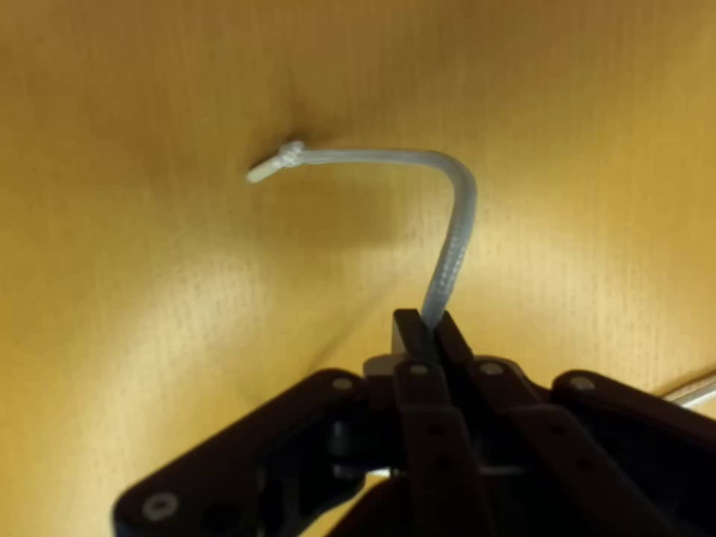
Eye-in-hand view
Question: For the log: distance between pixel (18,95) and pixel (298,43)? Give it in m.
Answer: ~0.127 m.

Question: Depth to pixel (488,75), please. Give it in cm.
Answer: ~25.8 cm.

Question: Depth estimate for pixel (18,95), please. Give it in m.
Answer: ~0.236 m.

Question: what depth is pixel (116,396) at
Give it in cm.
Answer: ~27.2 cm.

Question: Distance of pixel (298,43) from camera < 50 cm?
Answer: Yep.

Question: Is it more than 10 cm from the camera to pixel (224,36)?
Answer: Yep.

